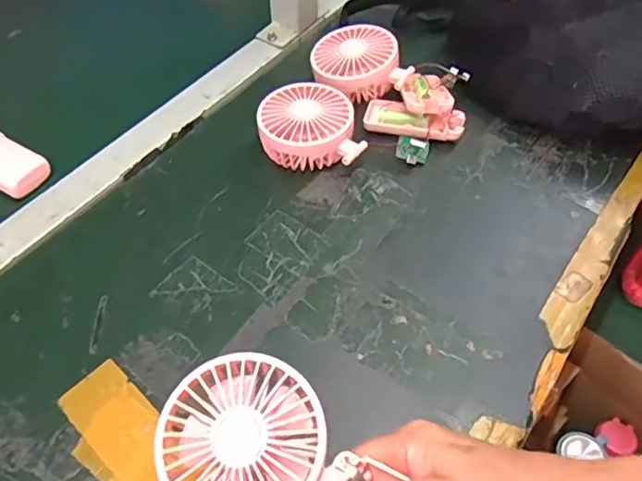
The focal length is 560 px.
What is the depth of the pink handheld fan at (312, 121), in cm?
53.5
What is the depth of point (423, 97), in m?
0.54
